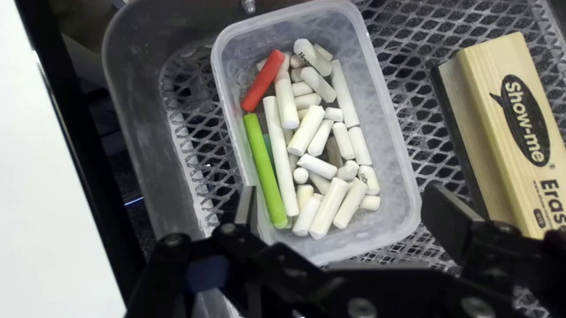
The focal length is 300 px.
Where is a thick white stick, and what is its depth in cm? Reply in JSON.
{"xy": [328, 208], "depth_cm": 19.3}
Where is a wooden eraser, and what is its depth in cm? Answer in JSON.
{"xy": [499, 141], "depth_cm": 17.6}
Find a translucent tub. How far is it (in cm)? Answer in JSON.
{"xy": [393, 189], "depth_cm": 18.6}
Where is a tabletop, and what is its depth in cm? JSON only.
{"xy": [40, 185], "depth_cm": 13.0}
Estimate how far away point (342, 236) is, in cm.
18.6
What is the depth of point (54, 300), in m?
0.13
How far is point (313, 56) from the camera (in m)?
0.20
